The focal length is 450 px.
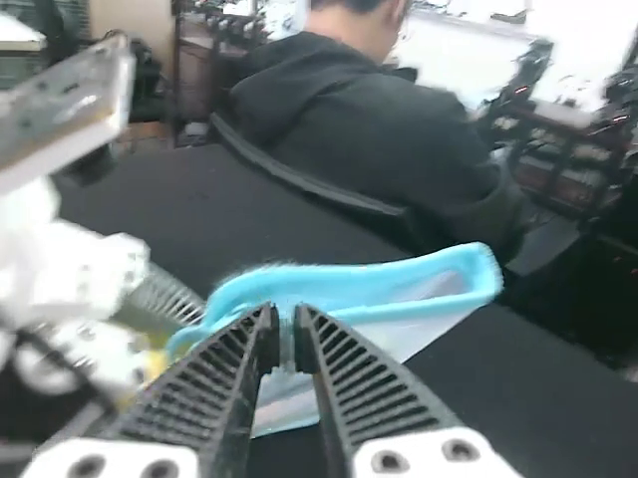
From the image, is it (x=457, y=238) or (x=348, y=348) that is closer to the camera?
(x=348, y=348)

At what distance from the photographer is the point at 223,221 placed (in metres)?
0.546

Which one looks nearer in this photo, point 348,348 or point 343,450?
point 343,450

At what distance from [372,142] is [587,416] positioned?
1.338 feet

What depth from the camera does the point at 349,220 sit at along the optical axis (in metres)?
0.592

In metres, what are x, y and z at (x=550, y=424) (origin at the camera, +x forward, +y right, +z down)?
(0.372, 0.184, 0.153)

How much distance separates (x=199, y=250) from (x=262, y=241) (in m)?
0.072

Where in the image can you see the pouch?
(399, 300)

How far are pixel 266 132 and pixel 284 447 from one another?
1.643 feet

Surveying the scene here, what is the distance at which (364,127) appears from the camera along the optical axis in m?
0.629

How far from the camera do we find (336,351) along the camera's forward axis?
0.108 m

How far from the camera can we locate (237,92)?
72.8 cm

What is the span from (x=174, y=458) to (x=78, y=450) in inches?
0.60

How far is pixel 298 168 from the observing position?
2.248 feet

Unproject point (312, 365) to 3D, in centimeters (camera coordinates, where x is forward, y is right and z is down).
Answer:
(11.5, -0.4, 3.2)

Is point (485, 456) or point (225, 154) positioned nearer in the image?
point (485, 456)

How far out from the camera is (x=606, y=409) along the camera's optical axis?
1.293 ft

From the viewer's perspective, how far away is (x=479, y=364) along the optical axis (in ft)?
1.363
